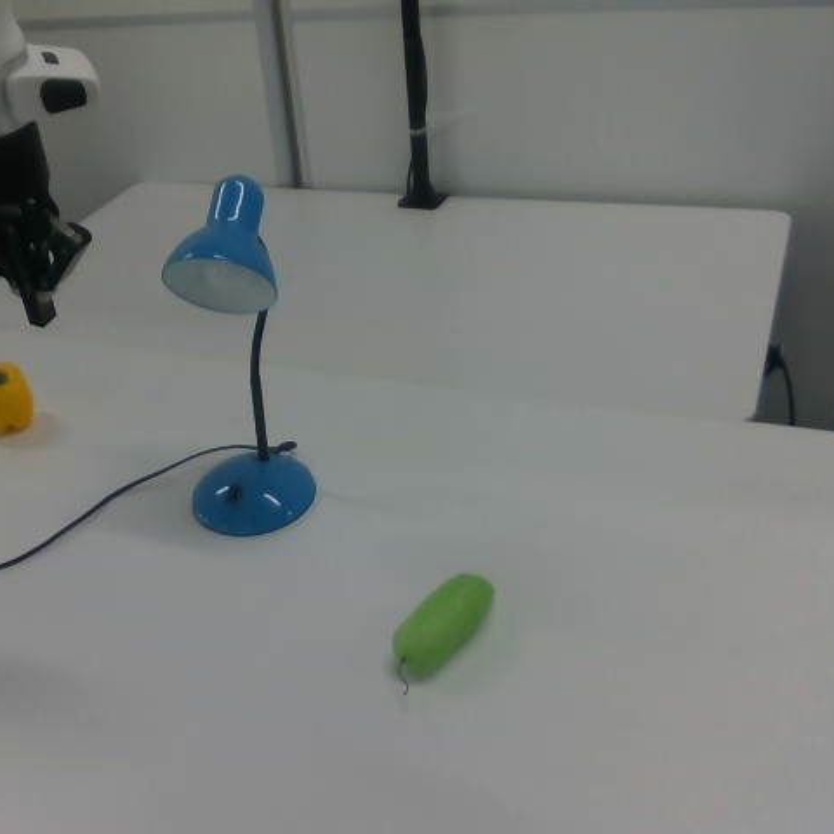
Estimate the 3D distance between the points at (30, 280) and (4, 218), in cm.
5.6
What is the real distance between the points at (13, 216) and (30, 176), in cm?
4.3
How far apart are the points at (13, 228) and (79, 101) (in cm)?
11.2
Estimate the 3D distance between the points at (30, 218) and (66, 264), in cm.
4.5
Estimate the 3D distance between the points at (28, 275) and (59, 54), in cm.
17.3
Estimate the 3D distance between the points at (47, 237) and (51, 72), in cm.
13.4
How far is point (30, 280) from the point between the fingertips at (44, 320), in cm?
5.3
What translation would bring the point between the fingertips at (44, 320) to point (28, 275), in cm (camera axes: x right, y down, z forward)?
-0.1, -3.2, -4.7
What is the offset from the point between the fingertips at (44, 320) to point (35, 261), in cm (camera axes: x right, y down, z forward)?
0.6, -4.2, -5.2
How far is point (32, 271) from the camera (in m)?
0.841
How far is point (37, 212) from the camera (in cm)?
79.9
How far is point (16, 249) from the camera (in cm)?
82.5
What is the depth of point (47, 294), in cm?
87.2
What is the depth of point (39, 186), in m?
0.792
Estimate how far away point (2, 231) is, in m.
0.827
